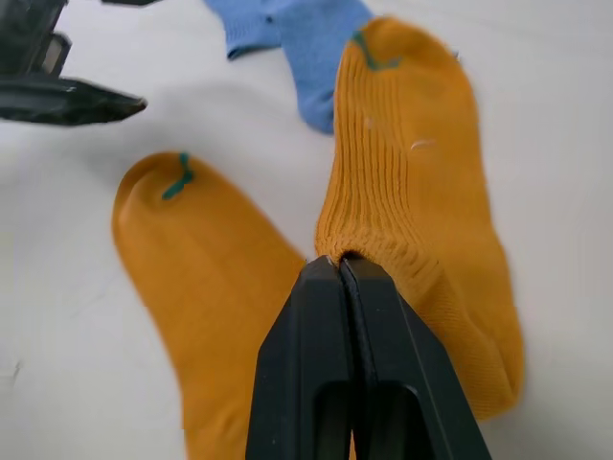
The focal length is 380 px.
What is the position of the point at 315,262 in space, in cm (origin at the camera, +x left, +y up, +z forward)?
(-0.2, -0.8, 8.9)

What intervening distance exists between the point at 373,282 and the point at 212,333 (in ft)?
0.373

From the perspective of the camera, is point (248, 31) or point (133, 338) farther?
point (248, 31)

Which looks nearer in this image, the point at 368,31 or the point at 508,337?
the point at 508,337

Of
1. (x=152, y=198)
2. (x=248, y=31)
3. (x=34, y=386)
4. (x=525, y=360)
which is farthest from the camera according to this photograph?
(x=248, y=31)

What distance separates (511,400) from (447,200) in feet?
0.263

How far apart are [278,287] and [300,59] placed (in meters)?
0.177

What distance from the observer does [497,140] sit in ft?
0.640

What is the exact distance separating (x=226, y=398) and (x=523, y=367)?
11.3 centimetres

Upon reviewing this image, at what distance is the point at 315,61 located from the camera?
0.260 metres

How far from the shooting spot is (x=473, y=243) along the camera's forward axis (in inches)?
5.99

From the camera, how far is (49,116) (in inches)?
7.18

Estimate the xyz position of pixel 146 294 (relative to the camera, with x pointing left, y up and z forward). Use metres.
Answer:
(0.082, -0.034, 0.193)

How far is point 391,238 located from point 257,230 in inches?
3.46

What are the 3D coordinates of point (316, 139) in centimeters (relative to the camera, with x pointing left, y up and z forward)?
(-0.7, 5.4, 22.8)

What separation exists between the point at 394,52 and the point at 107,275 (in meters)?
0.206

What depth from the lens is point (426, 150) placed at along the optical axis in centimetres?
17.4

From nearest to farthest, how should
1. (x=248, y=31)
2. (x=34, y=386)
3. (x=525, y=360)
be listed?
(x=525, y=360) < (x=34, y=386) < (x=248, y=31)

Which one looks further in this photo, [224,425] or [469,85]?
[469,85]

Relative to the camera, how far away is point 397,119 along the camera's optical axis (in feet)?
0.592

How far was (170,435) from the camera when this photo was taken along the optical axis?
15.4 centimetres

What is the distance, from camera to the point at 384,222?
131 millimetres

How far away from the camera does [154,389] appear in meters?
0.166
